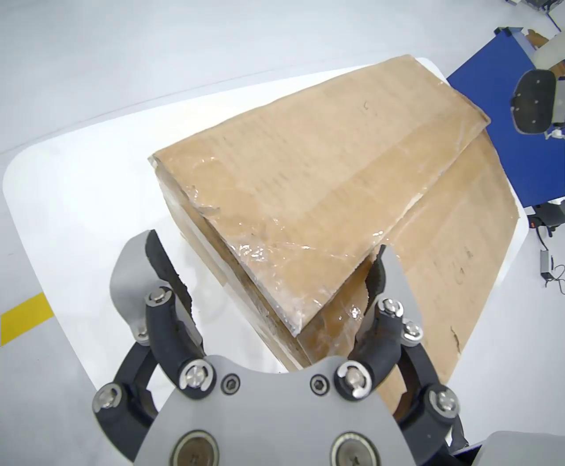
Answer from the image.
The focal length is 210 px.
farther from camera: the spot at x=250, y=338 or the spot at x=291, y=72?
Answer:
The spot at x=291, y=72.
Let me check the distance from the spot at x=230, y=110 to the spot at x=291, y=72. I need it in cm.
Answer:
About 121.5 cm.
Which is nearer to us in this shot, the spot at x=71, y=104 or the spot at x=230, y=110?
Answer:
The spot at x=230, y=110.
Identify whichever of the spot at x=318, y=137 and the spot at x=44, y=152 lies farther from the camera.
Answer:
The spot at x=44, y=152.
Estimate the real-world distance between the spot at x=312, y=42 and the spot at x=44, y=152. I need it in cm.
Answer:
About 173.2 cm.
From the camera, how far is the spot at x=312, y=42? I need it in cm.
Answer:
About 135.0 cm.
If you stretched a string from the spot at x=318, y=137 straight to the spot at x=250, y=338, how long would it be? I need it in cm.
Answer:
About 23.1 cm.
